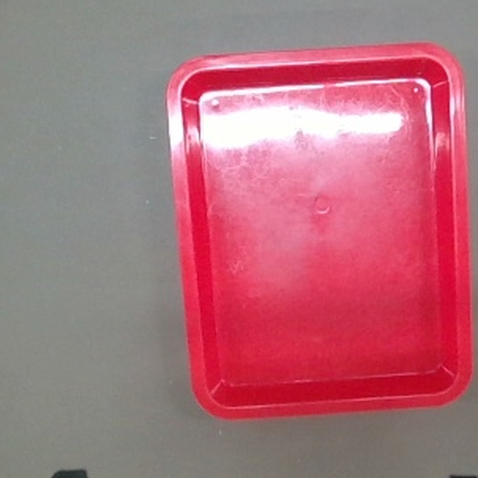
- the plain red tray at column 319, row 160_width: 0.26 m
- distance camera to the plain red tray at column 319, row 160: 0.58 m
